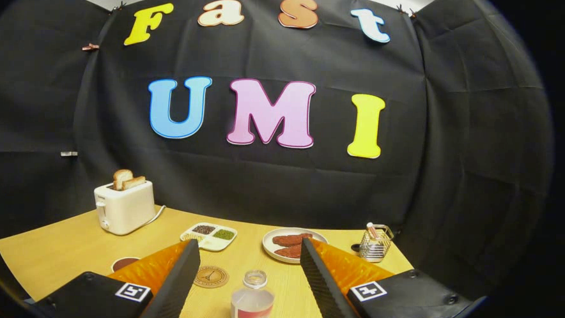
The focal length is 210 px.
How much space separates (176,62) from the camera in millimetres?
785

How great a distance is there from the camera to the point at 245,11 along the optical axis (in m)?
0.767

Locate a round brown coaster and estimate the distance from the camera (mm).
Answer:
(211,276), 383 mm

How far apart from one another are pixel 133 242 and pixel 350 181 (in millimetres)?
826

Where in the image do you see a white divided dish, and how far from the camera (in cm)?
(209, 235), 57.8 cm

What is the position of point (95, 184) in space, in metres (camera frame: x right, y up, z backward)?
(-1.053, -0.180, -0.832)

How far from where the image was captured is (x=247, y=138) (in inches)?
32.05

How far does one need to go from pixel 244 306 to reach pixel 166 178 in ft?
2.566

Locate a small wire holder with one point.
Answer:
[374, 242]

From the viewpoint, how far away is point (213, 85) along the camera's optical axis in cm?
79.8

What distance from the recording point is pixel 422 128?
82.4 cm

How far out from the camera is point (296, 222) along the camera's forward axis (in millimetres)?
844

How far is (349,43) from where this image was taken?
31.21 inches

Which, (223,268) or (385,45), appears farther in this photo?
(385,45)

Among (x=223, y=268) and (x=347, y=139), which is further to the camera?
(x=347, y=139)

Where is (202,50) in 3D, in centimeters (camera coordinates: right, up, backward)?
(-34.6, 57.0, -78.3)

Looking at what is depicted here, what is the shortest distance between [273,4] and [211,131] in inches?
31.78

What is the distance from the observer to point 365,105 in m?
0.812

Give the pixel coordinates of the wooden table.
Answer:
[51,252]

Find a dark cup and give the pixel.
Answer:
(123, 264)

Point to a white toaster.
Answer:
(123, 207)

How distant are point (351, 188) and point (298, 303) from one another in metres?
0.597
